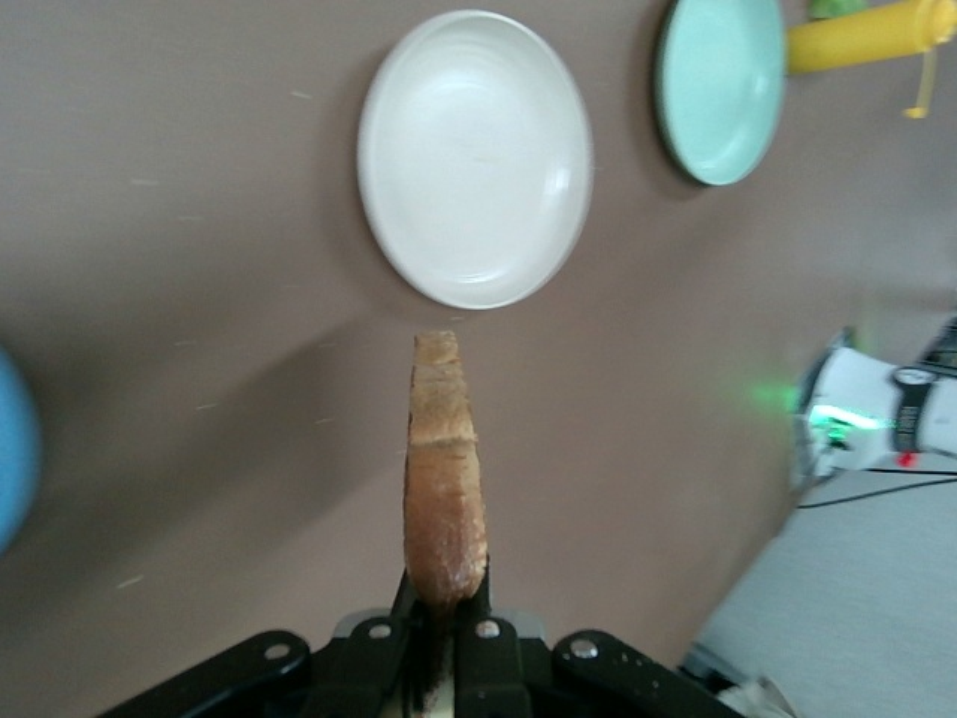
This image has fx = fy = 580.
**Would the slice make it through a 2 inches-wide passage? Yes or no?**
yes

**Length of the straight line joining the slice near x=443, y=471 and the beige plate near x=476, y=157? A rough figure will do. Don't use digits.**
fourteen inches

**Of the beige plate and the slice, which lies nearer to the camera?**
the slice

